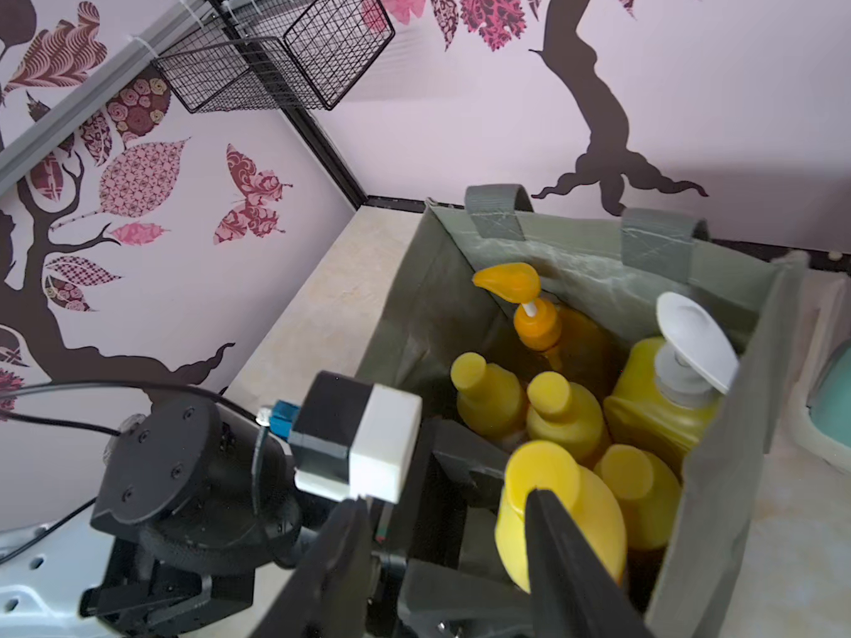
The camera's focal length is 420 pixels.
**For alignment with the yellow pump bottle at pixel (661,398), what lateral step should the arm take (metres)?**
right 0.137 m

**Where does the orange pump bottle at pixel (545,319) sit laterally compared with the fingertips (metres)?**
right 0.076 m

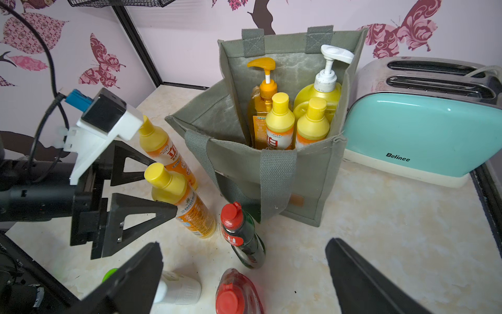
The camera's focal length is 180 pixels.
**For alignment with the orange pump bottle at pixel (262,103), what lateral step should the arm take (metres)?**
right 0.034 m

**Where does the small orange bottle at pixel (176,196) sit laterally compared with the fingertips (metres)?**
left 0.105 m

